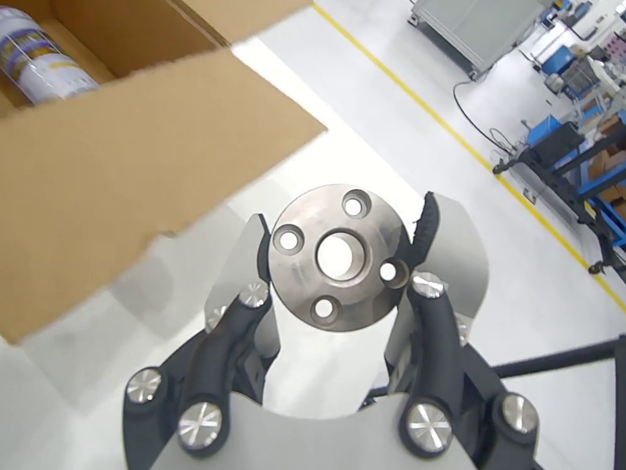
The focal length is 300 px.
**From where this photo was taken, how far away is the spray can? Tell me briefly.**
Roughly 11.0 in from the viewpoint.

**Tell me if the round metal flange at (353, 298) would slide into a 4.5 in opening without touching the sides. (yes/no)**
yes

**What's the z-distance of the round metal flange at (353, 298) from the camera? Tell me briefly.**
Looks like 4.2 in.

